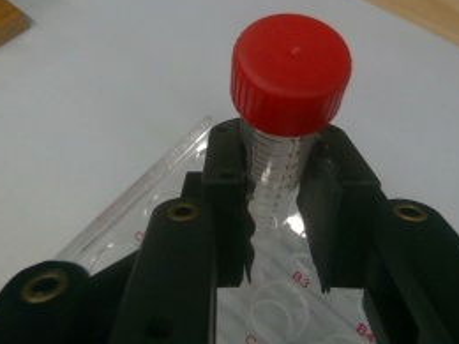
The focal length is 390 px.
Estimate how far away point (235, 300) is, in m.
0.119
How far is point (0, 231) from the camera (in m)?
0.200
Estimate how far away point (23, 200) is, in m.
0.210
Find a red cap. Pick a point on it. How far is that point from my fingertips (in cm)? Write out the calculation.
Where the fingertips would meet: pixel (266, 154), depth ≈ 11.2 cm
Red cap: pixel (292, 57), depth ≈ 5.9 cm
Forward = object depth - fingertip depth = 5.9 - 11.2 = -5.3 cm
Right of the fingertips ≈ 0.0 cm
Down from the fingertips ≈ -1.8 cm
Straight-line distance = sqrt(forward^2 + right^2 + down^2) = sqrt((-5.3)^2 + 0.0^2 + (-1.8)^2) = 5.6 cm
